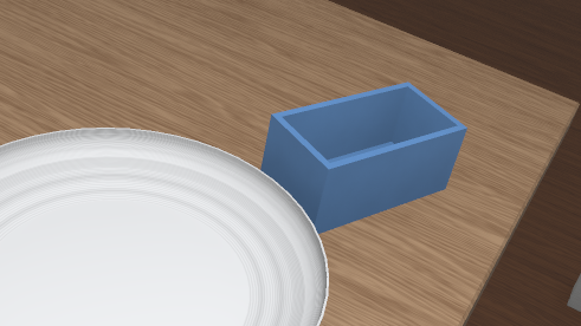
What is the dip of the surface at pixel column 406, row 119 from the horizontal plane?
around 90 deg
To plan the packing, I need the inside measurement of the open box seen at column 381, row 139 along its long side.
around 10.1 cm
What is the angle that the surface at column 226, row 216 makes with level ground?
around 17 deg
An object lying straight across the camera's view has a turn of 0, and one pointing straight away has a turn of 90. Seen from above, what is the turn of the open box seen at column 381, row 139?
around 35 deg
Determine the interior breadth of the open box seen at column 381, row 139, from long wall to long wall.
around 4.7 cm
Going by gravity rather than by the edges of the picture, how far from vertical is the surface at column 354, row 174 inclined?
around 0 deg
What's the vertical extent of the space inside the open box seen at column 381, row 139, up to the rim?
around 4.4 cm
